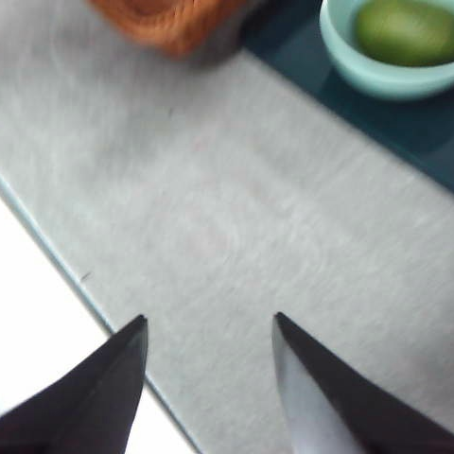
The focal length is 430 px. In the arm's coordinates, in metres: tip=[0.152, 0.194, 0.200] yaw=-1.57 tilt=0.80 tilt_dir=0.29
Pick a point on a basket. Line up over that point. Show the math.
Basket: at (167, 19)
Going straight down, the gripper lands at: (281, 370)
Offset right in the image ≈ -0.064 m
Offset up in the image ≈ 0.248 m
Image right, in the arm's axes = (cos(yaw), sin(yaw)) = (cos(-1.57), sin(-1.57)) = (0.001, -1.000)
Image up, in the arm's axes = (-sin(yaw), cos(yaw)) = (1.000, 0.001)
Move = offset right * image right + offset up * image up = -0.064 * (0.001, -1.000) + 0.248 * (1.000, 0.001) = (0.248, 0.064) m
Target = tip + move = (0.152, 0.194) + (0.248, 0.064) = (0.400, 0.258) m
Distance to move = sqrt(0.248^2 + 0.064^2) = 0.256 m
Already lined up (within 0.02 m)? 0.256 >= 0.02, so no
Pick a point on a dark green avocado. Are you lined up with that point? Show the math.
Dark green avocado: at (410, 31)
Going straight down, the gripper lands at: (281, 370)
Offset right in the image ≈ 0.103 m
Offset up in the image ≈ 0.213 m
Image right, in the arm's axes = (cos(yaw), sin(yaw)) = (cos(-1.57), sin(-1.57)) = (0.001, -1.000)
Image up, in the arm's axes = (-sin(yaw), cos(yaw)) = (1.000, 0.001)
Move = offset right * image right + offset up * image up = 0.103 * (0.001, -1.000) + 0.213 * (1.000, 0.001) = (0.213, -0.103) m
Target = tip + move = (0.152, 0.194) + (0.213, -0.103) = (0.365, 0.091) m
Distance to move = sqrt(0.213^2 + (-0.103)^2) = 0.237 m
Lined up (within 0.02 m)? 0.237 >= 0.02, so no
